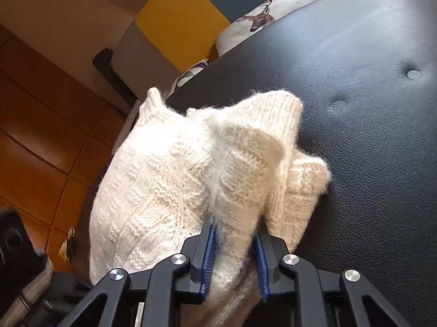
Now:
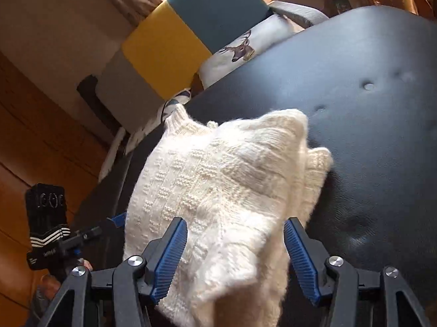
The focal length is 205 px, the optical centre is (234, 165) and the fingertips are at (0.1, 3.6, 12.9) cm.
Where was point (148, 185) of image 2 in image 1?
[105, 191]
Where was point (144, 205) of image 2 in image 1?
[99, 214]
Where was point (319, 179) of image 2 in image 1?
[303, 209]
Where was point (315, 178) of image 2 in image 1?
[297, 208]
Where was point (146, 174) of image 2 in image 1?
[108, 176]
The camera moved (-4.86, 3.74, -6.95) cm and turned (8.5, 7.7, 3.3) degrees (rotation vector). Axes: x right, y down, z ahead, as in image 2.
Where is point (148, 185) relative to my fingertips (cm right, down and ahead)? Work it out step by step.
Same point in image 1: (105, 191)
Lens distortion: too large to triangulate
Depth by eye ≈ 22.6 cm
Right of the camera ≈ -10.2 cm
Down from the camera ≈ 2.4 cm
Offset = (right, down, depth) - fingertips = (-10.2, 2.4, 22.6) - (0.1, 3.6, 12.9) = (-10.3, -1.2, 9.7) cm
Would the fingertips close on that exact spot? no
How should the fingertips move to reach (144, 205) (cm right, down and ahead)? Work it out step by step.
Same point in image 1: (99, 214)
Lens distortion: too large to triangulate
Depth by eye ≈ 21.4 cm
Right of the camera ≈ -10.2 cm
Down from the camera ≈ 4.6 cm
Offset = (right, down, depth) - fingertips = (-10.2, 4.6, 21.4) - (0.1, 3.6, 12.9) = (-10.3, 1.0, 8.5) cm
Would the fingertips close on that exact spot? no
